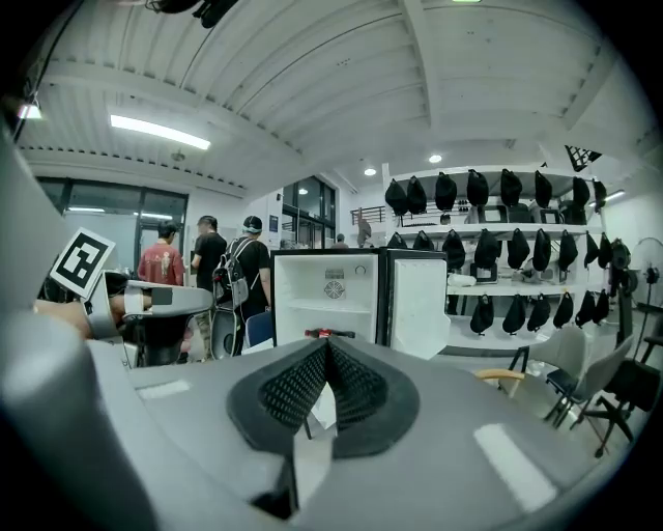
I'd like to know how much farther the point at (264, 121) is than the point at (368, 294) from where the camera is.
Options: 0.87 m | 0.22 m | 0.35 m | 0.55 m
0.87 m
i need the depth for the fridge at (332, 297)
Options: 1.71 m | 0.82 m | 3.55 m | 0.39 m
0.82 m
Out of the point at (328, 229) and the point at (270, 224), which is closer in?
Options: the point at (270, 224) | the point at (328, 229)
the point at (270, 224)
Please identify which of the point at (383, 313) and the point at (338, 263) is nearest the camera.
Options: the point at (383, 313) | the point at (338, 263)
the point at (383, 313)
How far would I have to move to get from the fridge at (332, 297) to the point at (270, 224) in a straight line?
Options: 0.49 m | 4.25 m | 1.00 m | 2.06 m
4.25 m
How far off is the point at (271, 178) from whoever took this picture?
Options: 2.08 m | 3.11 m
3.11 m
